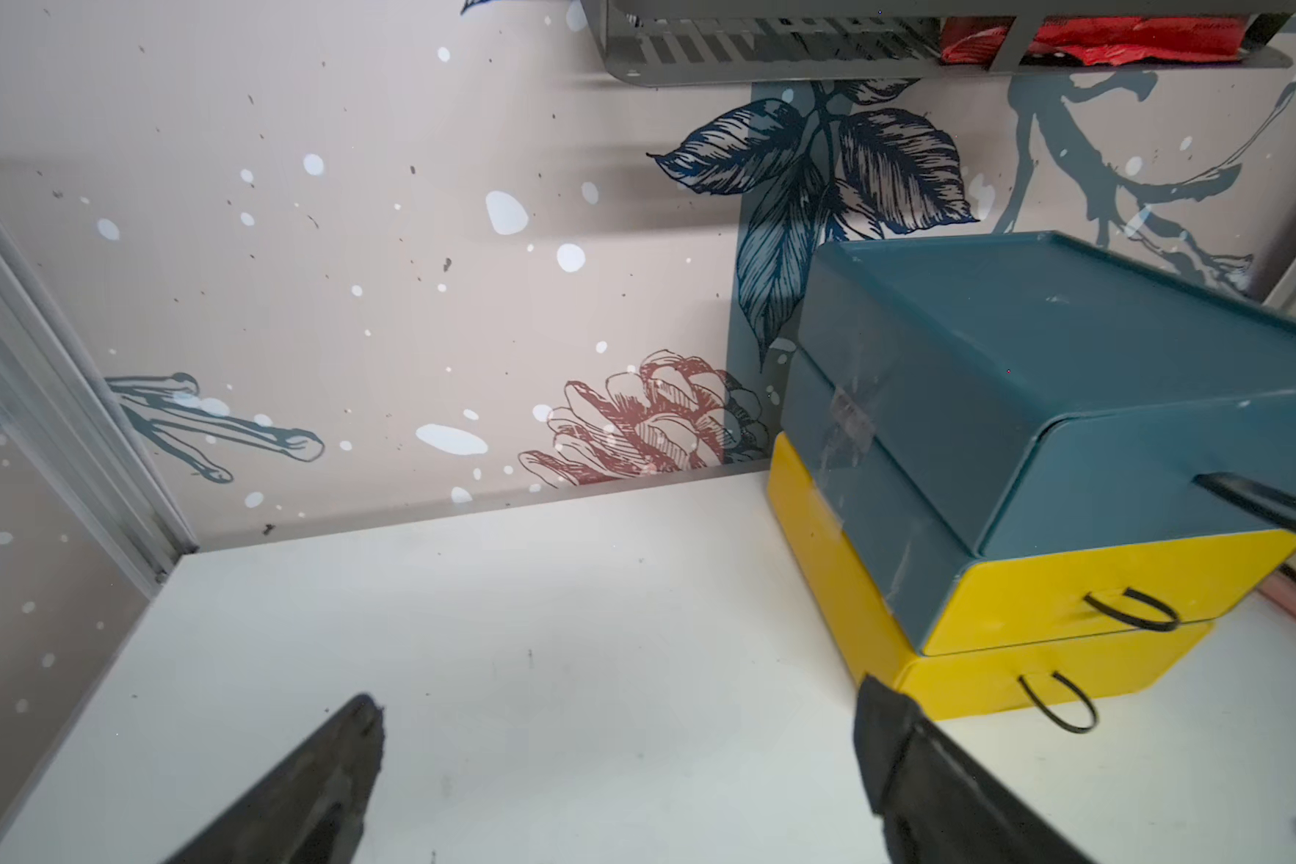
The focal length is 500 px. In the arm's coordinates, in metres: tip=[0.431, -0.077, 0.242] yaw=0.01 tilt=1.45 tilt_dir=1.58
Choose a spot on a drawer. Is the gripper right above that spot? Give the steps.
Drawer: at (1024, 456)
Spot straight below the gripper: below the picture
Offset right in the picture: about 0.156 m
Offset up in the picture: about 0.102 m
Picture right, in the arm's axes = (cos(yaw), sin(yaw)) = (cos(0.01), sin(0.01)) = (1.000, 0.010)
Picture up, in the arm's axes = (-sin(yaw), cos(yaw)) = (-0.010, 1.000)
Move = offset right * picture right + offset up * picture up = 0.156 * (1.000, 0.010) + 0.102 * (-0.010, 1.000) = (0.155, 0.104) m
New position = tip + move = (0.431, -0.077) + (0.155, 0.104) = (0.586, 0.027) m
Length of the move = sqrt(0.155^2 + 0.104^2) = 0.187 m
Lined up (within 0.02 m)? 0.187 >= 0.02, so no
